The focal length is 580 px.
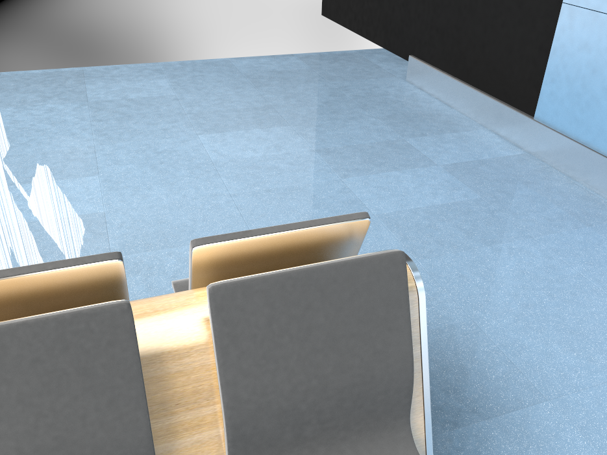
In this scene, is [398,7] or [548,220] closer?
[548,220]

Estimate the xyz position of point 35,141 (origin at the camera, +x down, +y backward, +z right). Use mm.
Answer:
(-613, -4111, -1919)

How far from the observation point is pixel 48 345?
45.8 inches

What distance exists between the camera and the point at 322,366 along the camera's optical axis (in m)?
1.38

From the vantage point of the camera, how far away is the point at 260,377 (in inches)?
52.3

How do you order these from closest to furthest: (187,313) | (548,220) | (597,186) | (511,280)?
(187,313), (511,280), (548,220), (597,186)

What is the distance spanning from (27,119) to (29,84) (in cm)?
93

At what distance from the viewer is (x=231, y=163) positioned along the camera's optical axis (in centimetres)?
391

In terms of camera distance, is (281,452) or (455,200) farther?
(455,200)

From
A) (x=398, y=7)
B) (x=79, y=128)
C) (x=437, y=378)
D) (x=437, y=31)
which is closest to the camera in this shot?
(x=437, y=378)

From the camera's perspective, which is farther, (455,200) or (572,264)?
(455,200)

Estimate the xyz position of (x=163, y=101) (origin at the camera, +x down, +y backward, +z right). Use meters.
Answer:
(-1.08, -4.93, -1.20)

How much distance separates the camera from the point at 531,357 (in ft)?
7.84

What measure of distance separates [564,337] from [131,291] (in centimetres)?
195

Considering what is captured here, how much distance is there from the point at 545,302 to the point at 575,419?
27.8 inches

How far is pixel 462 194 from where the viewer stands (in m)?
3.63

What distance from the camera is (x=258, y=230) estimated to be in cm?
147

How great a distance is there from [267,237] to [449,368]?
3.97 feet

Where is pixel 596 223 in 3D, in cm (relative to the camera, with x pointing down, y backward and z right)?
(-2, -336, 171)

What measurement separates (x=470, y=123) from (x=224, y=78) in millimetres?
2371

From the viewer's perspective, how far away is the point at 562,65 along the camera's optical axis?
3840 mm

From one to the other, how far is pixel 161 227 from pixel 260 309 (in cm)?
200

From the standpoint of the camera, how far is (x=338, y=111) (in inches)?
191
